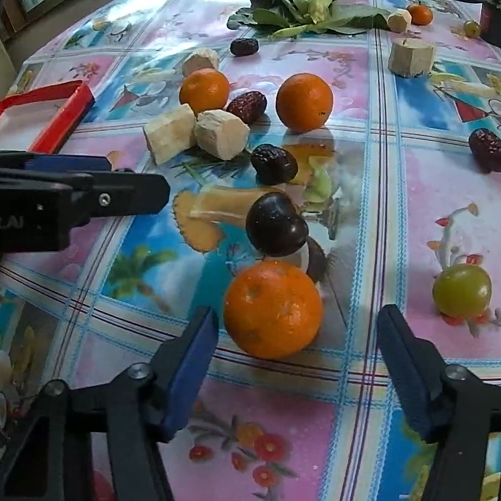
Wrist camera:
A person stands across from the camera looking straight at it. To that person, is the orange at (273, 302) on the left or right side of the green fruit at (463, 289)? -> Right
If the arm was aimed at the green fruit at (463, 289) but stopped at the orange at (273, 302), on which side of its target did it miss, right or left? -> Left
